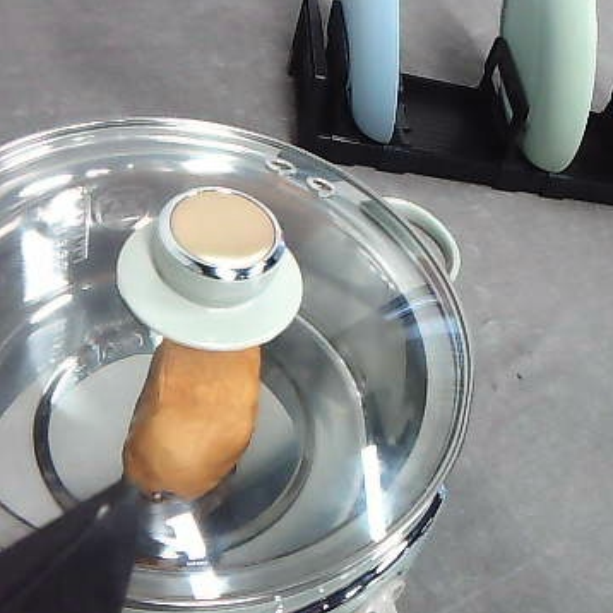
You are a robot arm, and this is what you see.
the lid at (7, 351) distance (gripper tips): 31.3 centimetres
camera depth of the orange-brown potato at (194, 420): 34.1 centimetres
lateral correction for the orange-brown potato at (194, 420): 8.9 centimetres to the left
